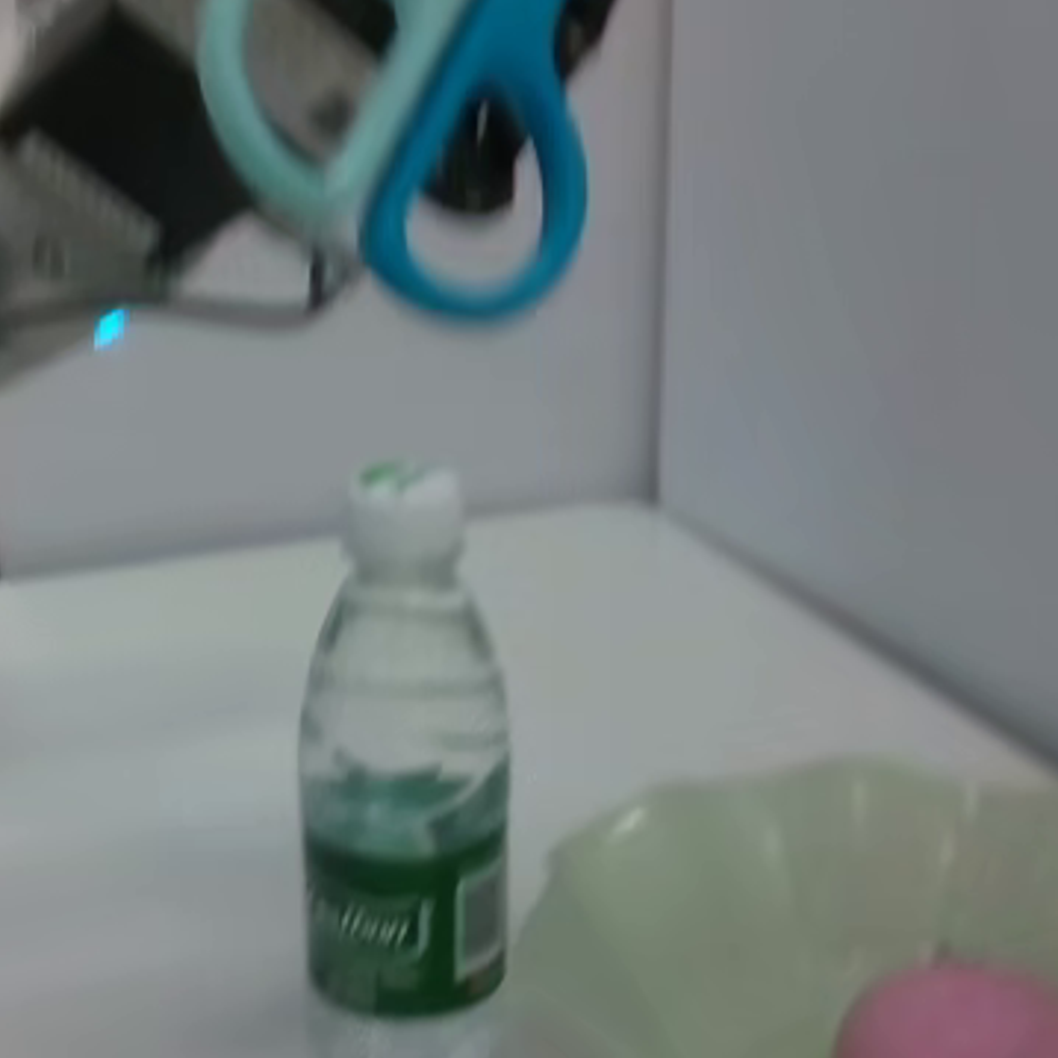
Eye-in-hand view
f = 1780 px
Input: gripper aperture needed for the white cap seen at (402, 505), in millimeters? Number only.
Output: 29
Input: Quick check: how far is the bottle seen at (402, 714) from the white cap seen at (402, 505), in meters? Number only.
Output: 0.057
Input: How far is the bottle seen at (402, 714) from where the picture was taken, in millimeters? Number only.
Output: 474
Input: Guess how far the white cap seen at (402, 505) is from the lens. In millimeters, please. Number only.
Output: 456
